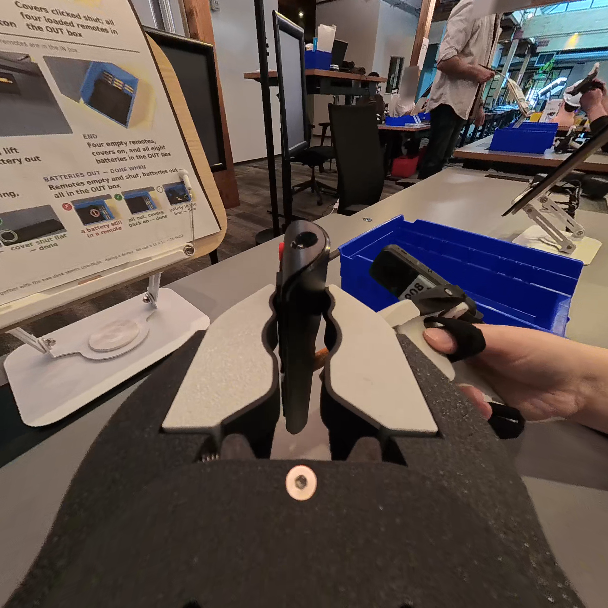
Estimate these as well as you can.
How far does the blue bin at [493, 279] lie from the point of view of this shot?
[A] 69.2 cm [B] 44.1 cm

B

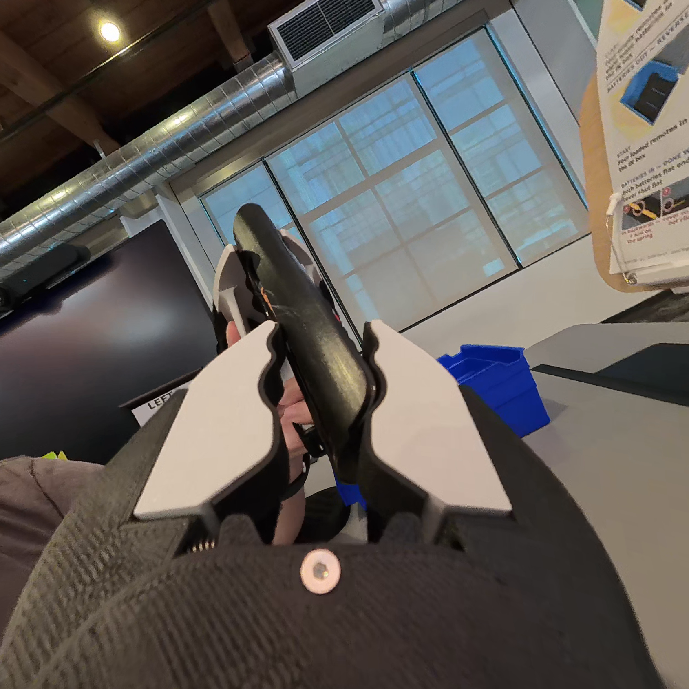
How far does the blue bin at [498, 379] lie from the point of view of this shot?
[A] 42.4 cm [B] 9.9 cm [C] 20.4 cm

A

